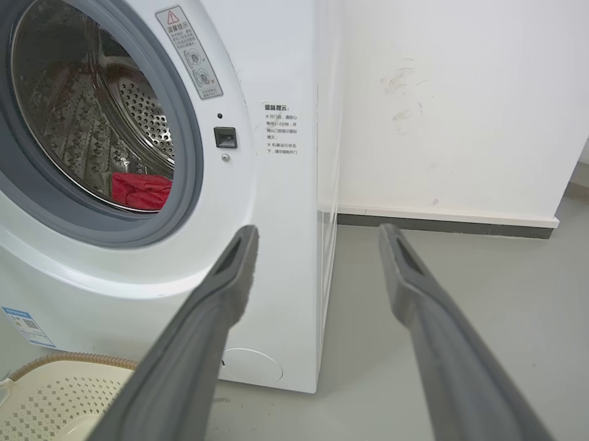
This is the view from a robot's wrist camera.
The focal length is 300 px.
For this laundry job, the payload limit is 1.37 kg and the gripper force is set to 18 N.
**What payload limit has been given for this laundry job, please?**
The payload limit is 1.37 kg.

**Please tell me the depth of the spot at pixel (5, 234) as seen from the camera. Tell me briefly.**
From the viewpoint of this photo, the spot at pixel (5, 234) is 18.9 in away.

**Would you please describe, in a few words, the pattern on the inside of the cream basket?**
Rows of small holes

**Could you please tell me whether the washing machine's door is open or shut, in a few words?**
It is open

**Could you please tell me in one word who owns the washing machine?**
Unknown

